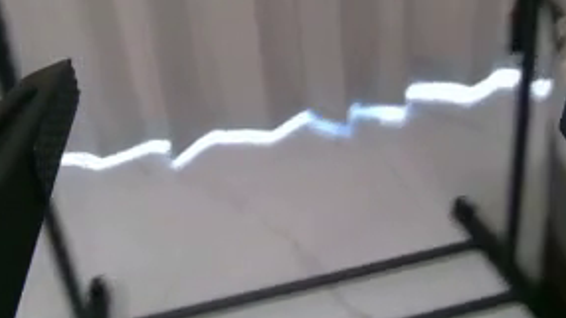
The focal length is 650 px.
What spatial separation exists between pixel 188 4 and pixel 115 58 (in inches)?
7.86

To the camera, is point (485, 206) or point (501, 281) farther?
point (485, 206)

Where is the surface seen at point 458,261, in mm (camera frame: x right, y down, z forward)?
(323, 185, 1212)

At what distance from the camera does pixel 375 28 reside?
60.30 inches

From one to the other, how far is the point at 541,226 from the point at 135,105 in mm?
890

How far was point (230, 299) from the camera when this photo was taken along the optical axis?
1163 millimetres

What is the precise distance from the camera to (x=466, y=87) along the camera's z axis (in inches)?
66.89

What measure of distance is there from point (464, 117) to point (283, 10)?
1.769 feet

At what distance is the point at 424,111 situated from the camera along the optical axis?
1.659 m

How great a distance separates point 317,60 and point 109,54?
1.586 feet

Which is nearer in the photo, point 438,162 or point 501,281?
point 501,281

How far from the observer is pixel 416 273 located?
119.5 centimetres

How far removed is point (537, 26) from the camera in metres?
0.915

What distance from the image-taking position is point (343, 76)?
1.555m

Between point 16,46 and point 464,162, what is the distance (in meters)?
1.009

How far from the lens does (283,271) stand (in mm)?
1225

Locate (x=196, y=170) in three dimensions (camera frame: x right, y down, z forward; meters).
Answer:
(-0.197, 0.024, 1.512)

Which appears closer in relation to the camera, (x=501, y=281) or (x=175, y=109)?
(x=501, y=281)

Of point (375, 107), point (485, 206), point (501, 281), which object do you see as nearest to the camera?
point (501, 281)

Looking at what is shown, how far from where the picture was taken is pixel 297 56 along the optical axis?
1527 millimetres

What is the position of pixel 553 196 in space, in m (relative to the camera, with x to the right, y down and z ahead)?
(0.412, 0.055, 0.996)

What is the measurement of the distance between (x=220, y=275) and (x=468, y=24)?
0.885m

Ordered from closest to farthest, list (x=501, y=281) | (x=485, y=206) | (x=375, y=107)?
(x=501, y=281)
(x=485, y=206)
(x=375, y=107)
